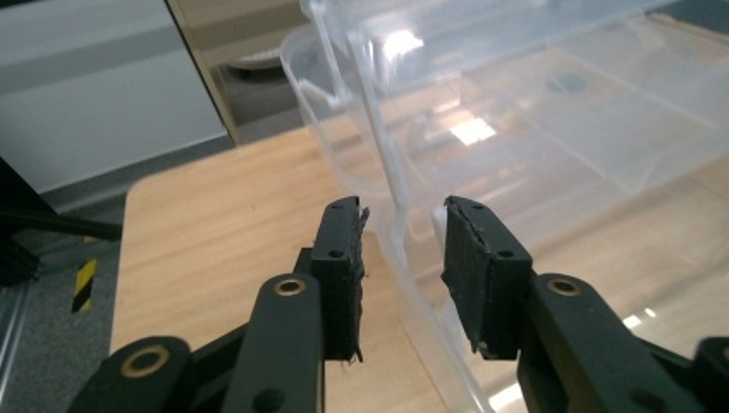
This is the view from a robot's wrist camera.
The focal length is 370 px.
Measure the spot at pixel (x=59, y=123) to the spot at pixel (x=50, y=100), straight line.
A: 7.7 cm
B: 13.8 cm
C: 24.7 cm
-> A
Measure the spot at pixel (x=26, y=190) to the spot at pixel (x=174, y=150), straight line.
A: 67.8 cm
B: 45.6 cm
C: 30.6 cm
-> B
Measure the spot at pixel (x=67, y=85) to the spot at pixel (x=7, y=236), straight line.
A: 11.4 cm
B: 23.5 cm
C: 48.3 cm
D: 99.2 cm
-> C
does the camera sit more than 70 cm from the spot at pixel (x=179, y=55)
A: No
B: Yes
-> B
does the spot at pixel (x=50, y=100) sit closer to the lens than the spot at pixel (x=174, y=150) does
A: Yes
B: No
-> A
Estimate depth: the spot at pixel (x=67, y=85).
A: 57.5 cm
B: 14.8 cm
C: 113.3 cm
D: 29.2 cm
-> C
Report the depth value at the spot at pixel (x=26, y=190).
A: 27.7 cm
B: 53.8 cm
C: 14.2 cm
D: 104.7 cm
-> D
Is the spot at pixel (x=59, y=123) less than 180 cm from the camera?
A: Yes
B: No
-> A
